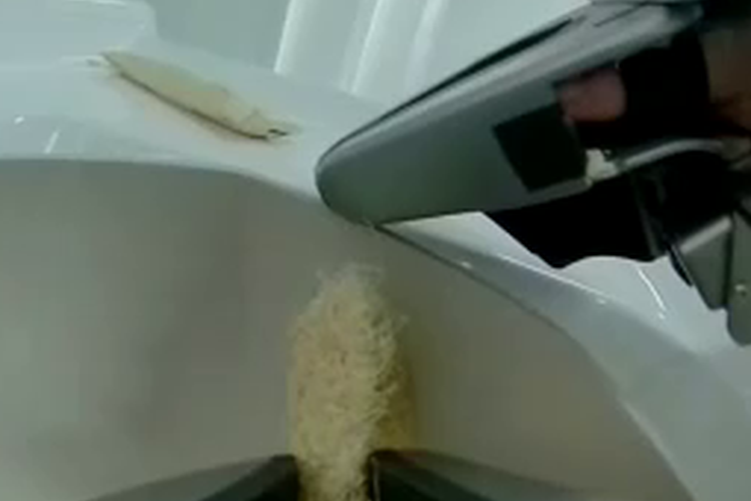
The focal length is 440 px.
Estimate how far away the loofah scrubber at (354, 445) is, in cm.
10.7
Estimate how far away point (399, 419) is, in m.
0.110
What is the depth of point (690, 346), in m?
0.147
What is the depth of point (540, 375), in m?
0.117
